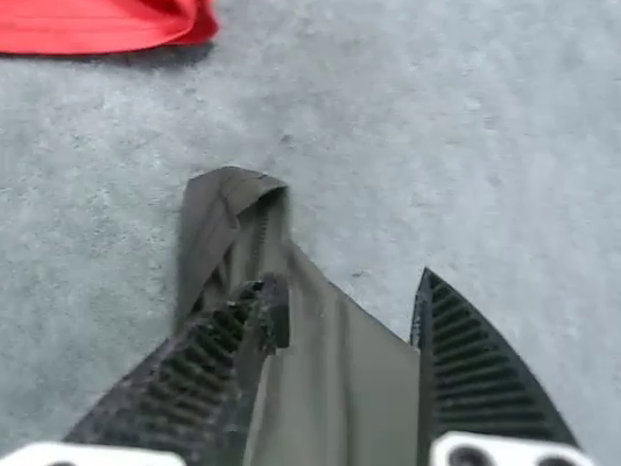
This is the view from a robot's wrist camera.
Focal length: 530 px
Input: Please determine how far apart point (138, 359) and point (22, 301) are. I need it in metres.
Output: 0.057 metres
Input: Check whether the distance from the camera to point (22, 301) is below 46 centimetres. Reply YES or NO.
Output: YES
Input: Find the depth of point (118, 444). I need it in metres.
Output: 0.083 metres
